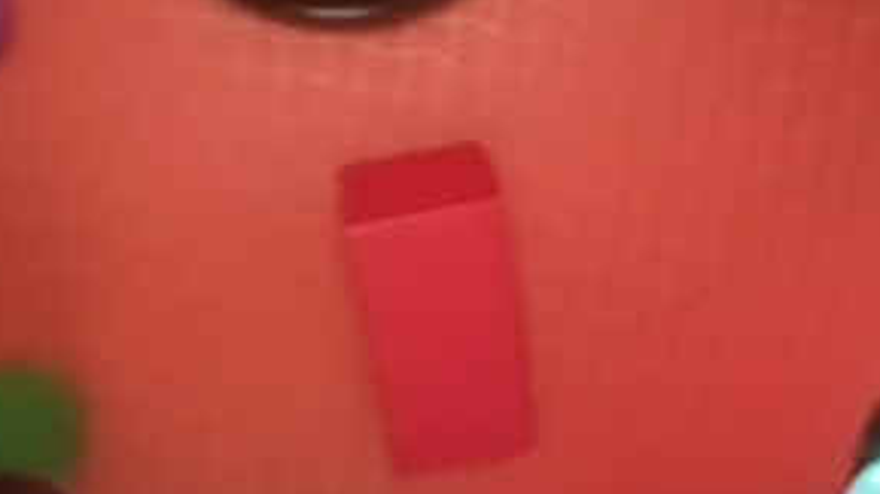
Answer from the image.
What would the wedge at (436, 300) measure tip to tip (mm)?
About 65 mm
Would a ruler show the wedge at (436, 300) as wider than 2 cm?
Yes
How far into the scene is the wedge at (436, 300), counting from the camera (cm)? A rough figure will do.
About 19 cm
